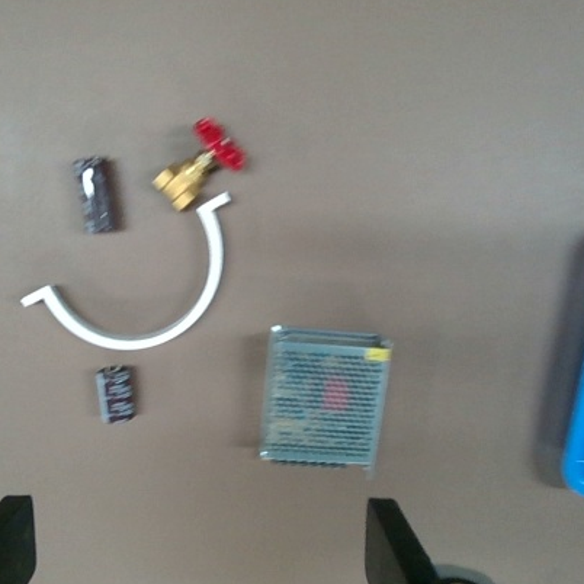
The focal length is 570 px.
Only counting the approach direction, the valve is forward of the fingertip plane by 32.1 cm.
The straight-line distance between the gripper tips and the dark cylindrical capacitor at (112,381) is 35.2 cm.
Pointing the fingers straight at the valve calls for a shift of 3.6 cm to the left and 14.6 cm up.
